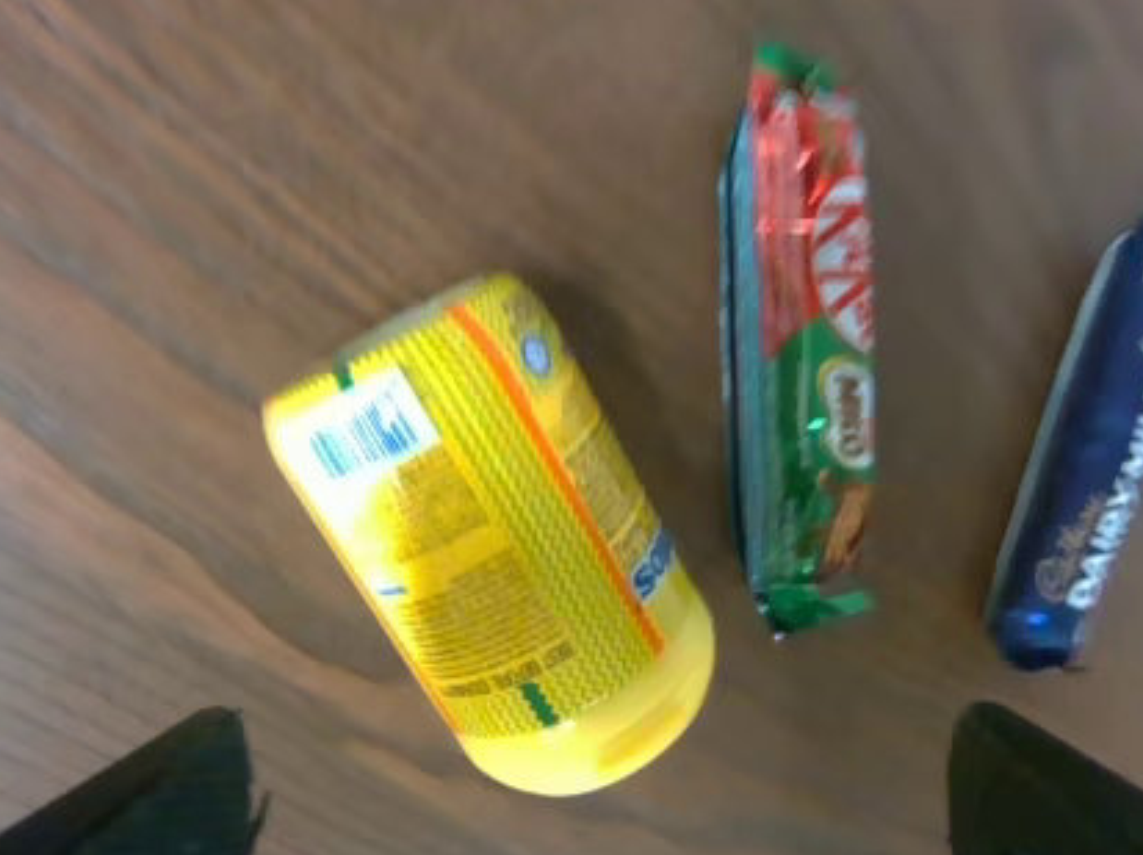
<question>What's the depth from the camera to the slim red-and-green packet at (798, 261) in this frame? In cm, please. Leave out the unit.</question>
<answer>21.3</answer>
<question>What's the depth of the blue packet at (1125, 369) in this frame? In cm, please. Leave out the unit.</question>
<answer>26.4</answer>
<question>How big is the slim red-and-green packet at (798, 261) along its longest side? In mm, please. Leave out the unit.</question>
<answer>139</answer>
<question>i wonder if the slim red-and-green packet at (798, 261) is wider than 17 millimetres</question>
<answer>Yes.</answer>
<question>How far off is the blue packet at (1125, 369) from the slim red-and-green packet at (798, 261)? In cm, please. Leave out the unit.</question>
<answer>12.2</answer>
